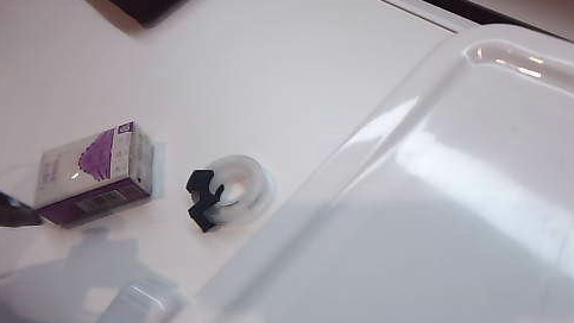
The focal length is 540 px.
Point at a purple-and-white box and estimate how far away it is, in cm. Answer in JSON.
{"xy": [94, 173], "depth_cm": 37.4}
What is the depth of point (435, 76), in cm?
35.9
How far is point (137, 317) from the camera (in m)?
0.31
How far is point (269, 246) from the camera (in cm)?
33.1
